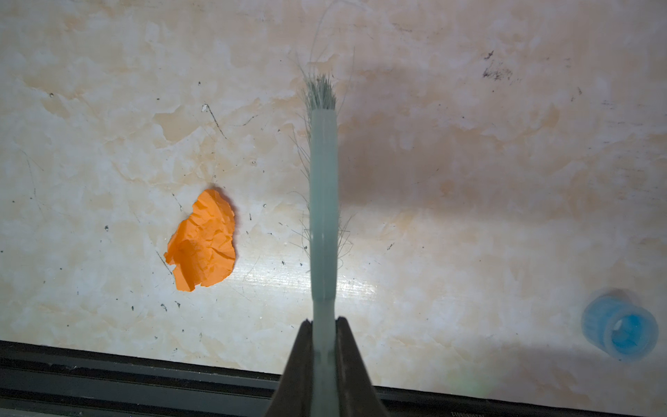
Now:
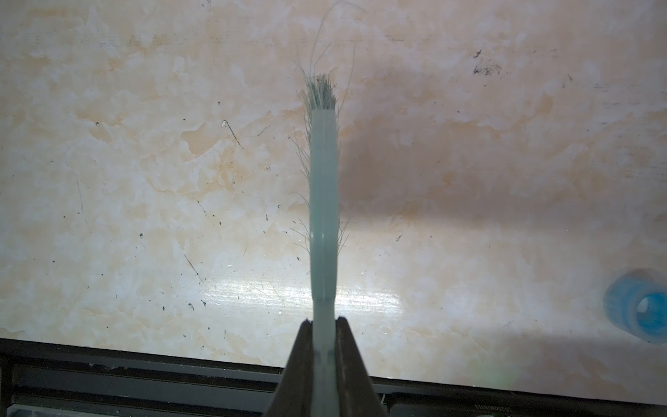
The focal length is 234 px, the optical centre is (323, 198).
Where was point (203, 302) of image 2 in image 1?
[177, 303]
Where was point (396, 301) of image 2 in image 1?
[382, 310]
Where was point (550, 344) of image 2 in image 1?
[527, 356]
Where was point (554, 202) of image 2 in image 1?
[548, 220]
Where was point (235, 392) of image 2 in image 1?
[210, 396]
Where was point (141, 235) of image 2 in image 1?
[106, 227]
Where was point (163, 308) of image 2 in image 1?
[132, 307]
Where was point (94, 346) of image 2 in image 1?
[53, 345]
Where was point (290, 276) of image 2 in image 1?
[273, 280]
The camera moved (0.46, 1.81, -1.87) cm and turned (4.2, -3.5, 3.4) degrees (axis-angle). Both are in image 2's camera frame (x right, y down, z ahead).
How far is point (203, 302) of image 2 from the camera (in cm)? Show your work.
In image 1: (177, 303)
Lens distortion: small
With the camera's turn undone = (177, 303) rotated by (-4.2, 3.5, -3.4) degrees = (198, 328)
Shift in y = 328 - 302 = 26 px
Pixels from centre = 328 - 198 = 130 px
Depth = (focal length * move down - pixels from centre * move ahead) / shift = (234 * 1.81 - 130 * (-1.87)) / 26 = (423.54 - (-243.1)) / 26 = 666.64 / 26 = 25.6 cm
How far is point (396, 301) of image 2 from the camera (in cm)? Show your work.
In image 1: (382, 310)
Lens distortion: small
With the camera's turn undone = (382, 310) rotated by (-4.2, 3.5, -3.4) degrees = (408, 330)
Shift in y = 330 - 301 = 29 px
Pixels from centre = 330 - 198 = 132 px
Depth = (focal length * move down - pixels from centre * move ahead) / shift = (234 * 1.81 - 132 * (-1.87)) / 29 = (423.54 - (-246.84)) / 29 = 670.38 / 29 = 23.1 cm
